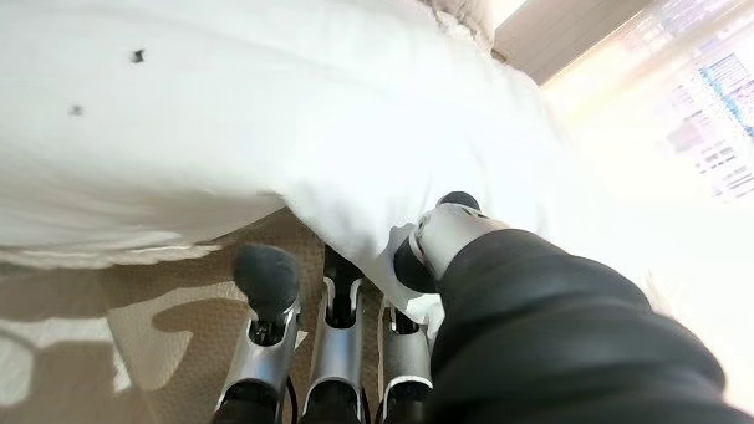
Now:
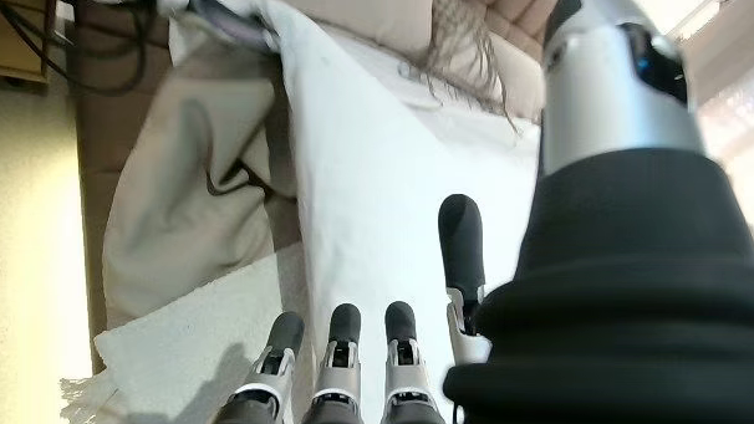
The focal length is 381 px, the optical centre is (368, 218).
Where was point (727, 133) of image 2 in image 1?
[632, 58]
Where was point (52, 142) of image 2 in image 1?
out of view
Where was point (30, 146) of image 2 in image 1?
out of view
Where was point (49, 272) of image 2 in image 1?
out of view
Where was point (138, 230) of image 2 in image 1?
out of view
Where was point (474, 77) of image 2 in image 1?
out of view
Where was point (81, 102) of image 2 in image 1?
out of view
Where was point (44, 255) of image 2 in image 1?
out of view
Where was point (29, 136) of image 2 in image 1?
out of view
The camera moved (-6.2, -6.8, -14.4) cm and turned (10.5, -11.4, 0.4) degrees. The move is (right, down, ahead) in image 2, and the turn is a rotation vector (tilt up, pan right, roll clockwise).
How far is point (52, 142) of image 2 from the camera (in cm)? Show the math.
Same point in image 1: out of view, so can't triangulate
Depth ≈ 71.6 cm
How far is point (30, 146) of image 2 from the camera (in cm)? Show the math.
Same point in image 1: out of view, so can't triangulate
Depth ≈ 68.7 cm
